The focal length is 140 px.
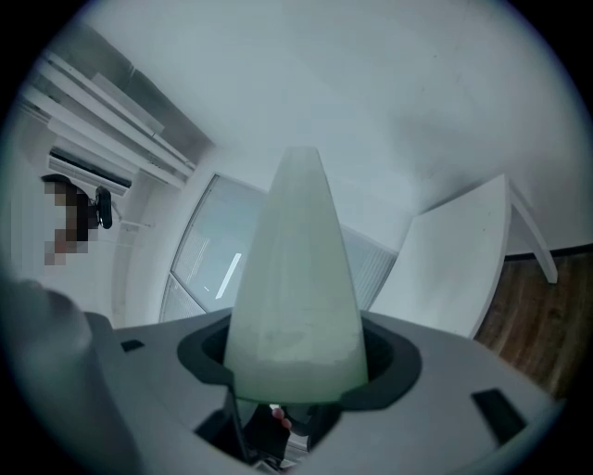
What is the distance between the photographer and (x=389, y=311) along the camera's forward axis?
1.850 feet

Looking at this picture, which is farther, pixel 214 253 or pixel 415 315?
pixel 214 253

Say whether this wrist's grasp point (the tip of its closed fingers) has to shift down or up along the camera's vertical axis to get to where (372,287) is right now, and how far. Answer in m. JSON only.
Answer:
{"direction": "down", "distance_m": 0.244}

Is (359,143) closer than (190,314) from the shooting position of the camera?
Yes

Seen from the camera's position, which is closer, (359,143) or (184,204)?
(359,143)

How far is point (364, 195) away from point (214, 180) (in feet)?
4.07

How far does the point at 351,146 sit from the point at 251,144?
73.3 cm

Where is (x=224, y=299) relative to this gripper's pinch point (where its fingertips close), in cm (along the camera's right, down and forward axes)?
(-55.6, 40.9, 83.2)

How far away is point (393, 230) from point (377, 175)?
1.172ft

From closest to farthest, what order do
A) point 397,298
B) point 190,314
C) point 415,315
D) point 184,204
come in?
point 415,315 → point 397,298 → point 190,314 → point 184,204

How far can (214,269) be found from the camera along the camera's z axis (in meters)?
0.99

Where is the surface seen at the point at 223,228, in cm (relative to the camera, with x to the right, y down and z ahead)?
(-58.9, -7.5, 101.6)

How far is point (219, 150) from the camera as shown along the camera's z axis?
1.14m

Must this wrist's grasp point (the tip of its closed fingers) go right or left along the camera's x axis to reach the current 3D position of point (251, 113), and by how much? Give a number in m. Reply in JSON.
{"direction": "left", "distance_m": 0.247}

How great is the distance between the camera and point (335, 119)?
438mm

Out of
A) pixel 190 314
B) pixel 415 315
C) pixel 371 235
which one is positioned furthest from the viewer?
pixel 190 314

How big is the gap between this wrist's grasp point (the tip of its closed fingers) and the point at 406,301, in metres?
0.64

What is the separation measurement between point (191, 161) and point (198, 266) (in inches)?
45.56

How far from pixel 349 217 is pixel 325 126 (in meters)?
0.52

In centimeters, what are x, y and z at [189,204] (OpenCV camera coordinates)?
(-105.5, -32.5, 112.8)

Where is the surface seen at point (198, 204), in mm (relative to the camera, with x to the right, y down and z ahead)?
(-915, -307, 1099)

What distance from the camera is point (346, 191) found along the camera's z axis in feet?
2.78

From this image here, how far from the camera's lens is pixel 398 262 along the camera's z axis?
74.5cm

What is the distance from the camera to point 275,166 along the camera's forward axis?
97.9cm

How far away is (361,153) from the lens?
53.8 cm

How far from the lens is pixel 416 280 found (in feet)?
1.58

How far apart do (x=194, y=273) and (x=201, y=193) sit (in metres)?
0.72
